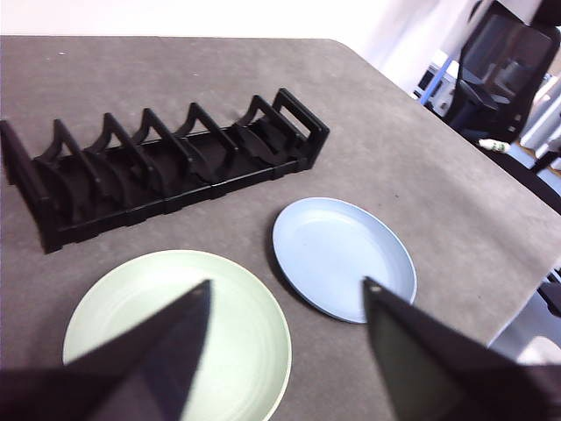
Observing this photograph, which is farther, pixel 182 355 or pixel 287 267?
pixel 287 267

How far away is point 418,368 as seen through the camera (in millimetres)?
91

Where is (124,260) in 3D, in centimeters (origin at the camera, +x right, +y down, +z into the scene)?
(-17.3, 5.3, 42.5)

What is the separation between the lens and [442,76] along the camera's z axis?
131.8 centimetres

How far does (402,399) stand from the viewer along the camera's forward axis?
101 millimetres

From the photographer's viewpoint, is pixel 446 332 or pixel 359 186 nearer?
pixel 446 332

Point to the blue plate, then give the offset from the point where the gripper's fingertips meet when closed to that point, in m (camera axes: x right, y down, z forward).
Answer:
(342, 256), offset (0.074, 0.034, 0.404)

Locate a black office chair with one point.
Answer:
(504,71)

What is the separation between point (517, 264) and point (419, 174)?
226 mm

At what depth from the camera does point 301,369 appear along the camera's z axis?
408 millimetres

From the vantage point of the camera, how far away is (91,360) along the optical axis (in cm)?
8.2

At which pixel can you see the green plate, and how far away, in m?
(237, 338), 0.403 m

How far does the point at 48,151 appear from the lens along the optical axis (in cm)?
44.0

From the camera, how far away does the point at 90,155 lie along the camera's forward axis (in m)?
0.474

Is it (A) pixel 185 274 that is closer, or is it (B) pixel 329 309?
(A) pixel 185 274

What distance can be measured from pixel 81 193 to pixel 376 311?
41.4 cm

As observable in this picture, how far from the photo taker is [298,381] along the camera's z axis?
397mm

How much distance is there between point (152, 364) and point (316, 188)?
54.8cm

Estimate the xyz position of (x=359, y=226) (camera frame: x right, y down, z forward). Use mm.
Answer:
(107, 23, 586)

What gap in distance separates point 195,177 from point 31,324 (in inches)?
9.49
